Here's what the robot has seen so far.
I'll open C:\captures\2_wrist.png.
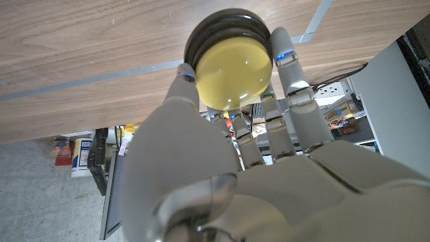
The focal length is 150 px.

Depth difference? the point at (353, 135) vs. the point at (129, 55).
139.9cm.
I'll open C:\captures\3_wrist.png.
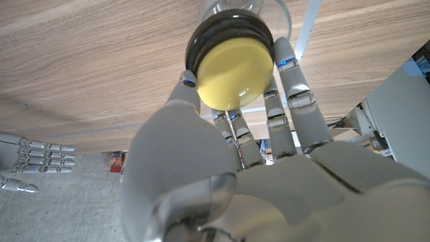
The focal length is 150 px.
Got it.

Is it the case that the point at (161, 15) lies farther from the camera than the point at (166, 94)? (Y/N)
N.
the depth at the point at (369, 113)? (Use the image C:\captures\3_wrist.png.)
127.1cm.
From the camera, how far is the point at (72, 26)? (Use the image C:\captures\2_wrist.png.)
21.3cm.
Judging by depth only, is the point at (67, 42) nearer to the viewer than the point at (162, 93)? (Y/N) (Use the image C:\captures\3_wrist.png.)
Y.
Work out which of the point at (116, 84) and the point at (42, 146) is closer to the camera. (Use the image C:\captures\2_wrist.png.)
The point at (116, 84).
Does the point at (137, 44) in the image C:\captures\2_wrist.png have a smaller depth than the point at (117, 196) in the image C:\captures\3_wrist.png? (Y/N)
Y.
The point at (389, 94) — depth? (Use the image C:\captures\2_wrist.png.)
118.2cm.
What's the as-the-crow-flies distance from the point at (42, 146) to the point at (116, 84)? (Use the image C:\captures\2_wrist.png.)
96.0cm.
